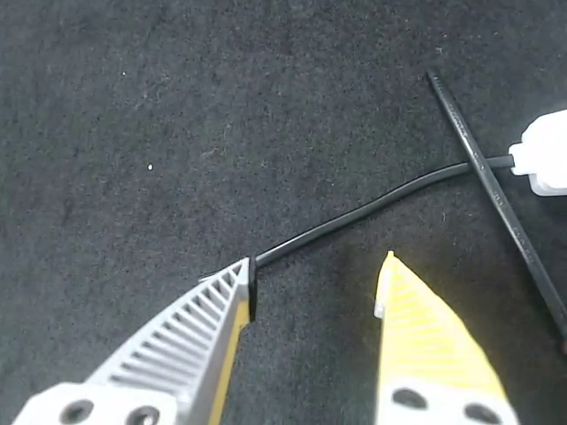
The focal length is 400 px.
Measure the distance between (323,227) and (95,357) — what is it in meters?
0.109

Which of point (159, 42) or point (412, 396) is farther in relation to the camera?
point (159, 42)

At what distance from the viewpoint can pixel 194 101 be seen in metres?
0.185

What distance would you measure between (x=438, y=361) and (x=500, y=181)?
0.337 feet

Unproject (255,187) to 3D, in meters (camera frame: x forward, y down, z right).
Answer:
(0.173, -0.009, -0.008)

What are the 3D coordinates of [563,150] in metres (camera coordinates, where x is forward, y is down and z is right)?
(0.142, -0.020, 0.102)

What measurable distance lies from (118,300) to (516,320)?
0.158 metres

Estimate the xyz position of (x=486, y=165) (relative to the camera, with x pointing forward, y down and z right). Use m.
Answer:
(0.159, -0.017, 0.084)

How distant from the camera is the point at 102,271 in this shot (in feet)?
0.577

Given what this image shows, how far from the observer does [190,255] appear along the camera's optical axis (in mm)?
172

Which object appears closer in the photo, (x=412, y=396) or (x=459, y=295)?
(x=412, y=396)

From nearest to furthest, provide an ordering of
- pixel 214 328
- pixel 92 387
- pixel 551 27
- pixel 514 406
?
pixel 92 387 → pixel 214 328 → pixel 514 406 → pixel 551 27

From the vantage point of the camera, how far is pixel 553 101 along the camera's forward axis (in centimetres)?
16.3

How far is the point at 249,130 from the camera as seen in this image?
0.179 m

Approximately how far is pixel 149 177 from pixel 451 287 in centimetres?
13.4

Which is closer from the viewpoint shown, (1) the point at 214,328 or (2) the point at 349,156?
(1) the point at 214,328

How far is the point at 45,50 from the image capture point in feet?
0.662

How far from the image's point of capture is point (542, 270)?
0.150m

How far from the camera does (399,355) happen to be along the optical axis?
0.088 metres

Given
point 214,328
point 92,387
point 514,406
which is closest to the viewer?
point 92,387

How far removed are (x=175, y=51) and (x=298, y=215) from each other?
0.098m

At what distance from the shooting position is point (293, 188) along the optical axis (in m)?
0.171

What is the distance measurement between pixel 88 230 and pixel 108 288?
1.09 inches
